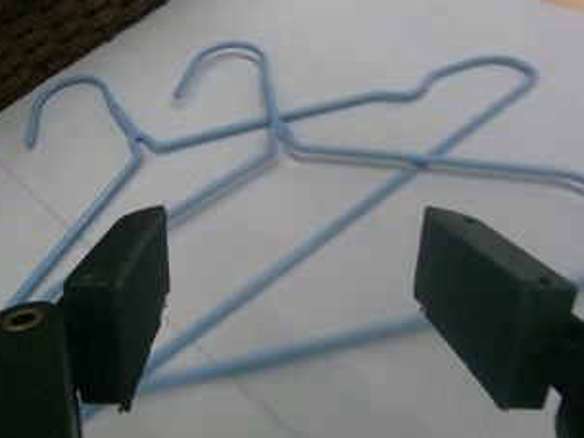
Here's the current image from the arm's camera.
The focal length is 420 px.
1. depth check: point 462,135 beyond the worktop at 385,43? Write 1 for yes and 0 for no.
0
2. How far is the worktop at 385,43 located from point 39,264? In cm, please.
23.6 cm
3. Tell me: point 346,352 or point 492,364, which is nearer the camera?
point 492,364
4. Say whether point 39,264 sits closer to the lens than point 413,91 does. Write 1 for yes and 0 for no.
1
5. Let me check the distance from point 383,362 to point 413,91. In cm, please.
15.1 cm
